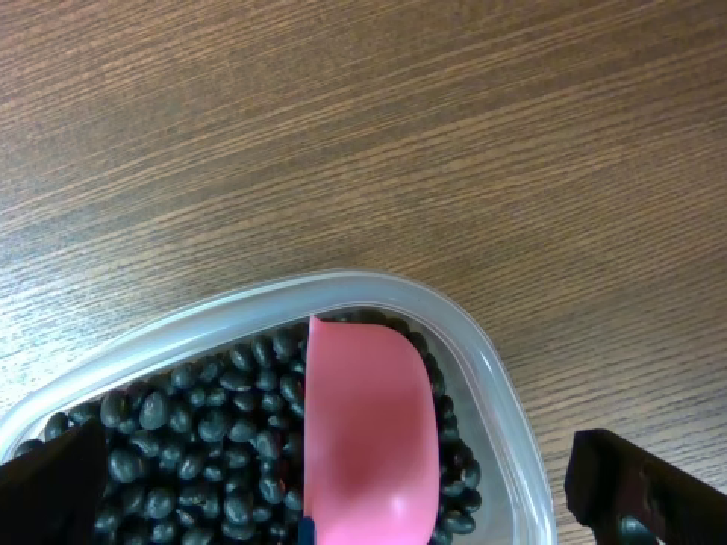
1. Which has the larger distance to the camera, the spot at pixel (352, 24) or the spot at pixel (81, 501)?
The spot at pixel (352, 24)
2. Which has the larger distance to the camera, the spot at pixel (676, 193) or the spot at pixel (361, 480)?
The spot at pixel (676, 193)
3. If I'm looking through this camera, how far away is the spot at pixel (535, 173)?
20.5 cm
